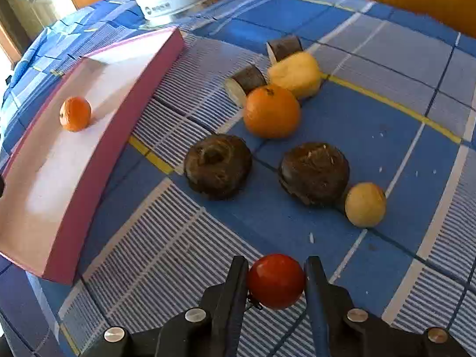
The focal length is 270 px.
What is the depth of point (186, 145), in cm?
20.8
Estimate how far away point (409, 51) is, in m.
0.242
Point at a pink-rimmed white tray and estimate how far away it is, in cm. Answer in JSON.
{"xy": [57, 171], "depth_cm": 21.7}
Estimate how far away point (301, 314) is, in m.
0.139
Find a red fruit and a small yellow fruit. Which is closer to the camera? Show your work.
Red fruit: at (275, 278), depth ≈ 10.3 cm
Small yellow fruit: at (365, 204), depth ≈ 14.7 cm
Depths: 10.3 < 14.7
Closer: red fruit
